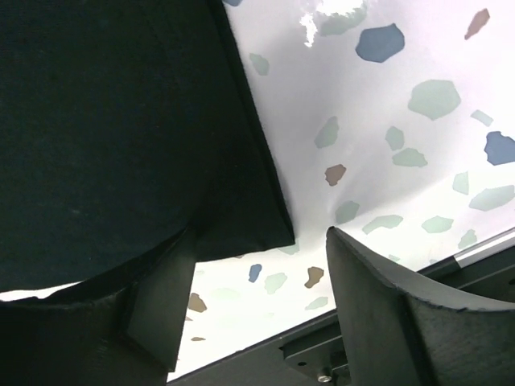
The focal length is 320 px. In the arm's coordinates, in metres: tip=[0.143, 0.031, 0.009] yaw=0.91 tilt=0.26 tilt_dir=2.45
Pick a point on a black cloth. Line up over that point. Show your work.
Black cloth: at (133, 144)
Where the gripper would land: (261, 231)
Error right in the picture ≈ -0.049 m
Error up in the picture ≈ 0.047 m
Picture right, in the arm's axes = (cos(yaw), sin(yaw)) = (cos(0.91), sin(0.91)) = (0.614, 0.790)
Picture up, in the arm's axes = (-sin(yaw), cos(yaw)) = (-0.790, 0.614)
Move = error right * picture right + error up * picture up = -0.049 * (0.614, 0.790) + 0.047 * (-0.790, 0.614) = (-0.067, -0.010) m
Goal = tip + move = (0.143, 0.031) + (-0.067, -0.010) = (0.076, 0.021) m
Distance to move = sqrt((-0.067)^2 + (-0.010)^2) = 0.068 m
Lined up already (within 0.02 m)? 0.068 >= 0.02, so no
